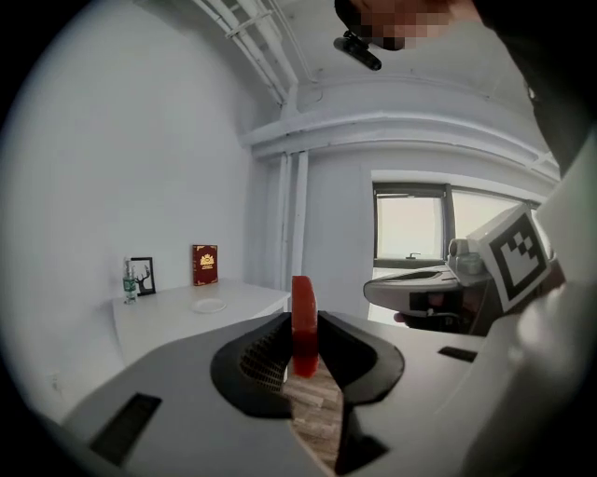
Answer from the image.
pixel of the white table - (233, 297)
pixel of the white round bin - not in frame
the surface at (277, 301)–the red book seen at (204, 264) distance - 562mm
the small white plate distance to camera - 529mm
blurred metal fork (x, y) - no blurred metal fork in view
